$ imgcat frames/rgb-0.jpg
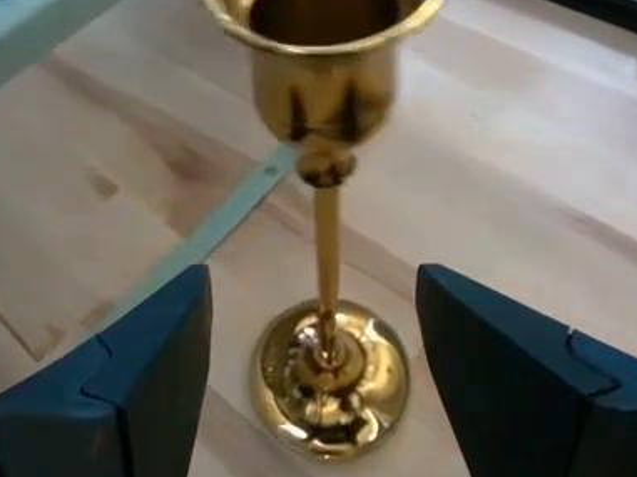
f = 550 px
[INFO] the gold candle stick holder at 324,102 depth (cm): 8.0
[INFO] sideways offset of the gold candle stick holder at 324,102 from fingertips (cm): 0.3 left
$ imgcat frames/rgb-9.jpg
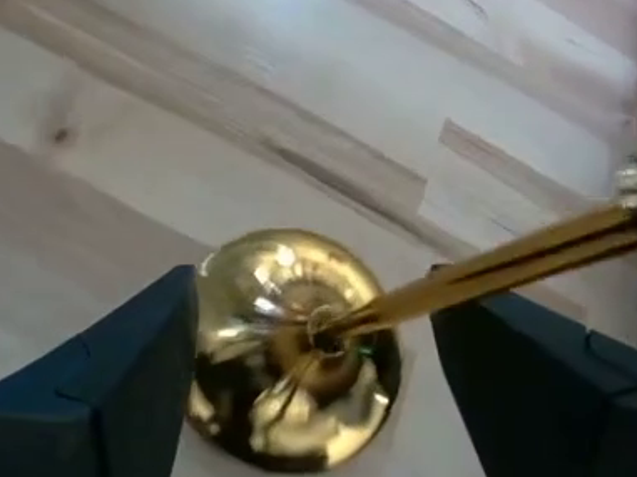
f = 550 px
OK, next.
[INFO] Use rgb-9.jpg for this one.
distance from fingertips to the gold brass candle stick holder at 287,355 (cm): 4.0
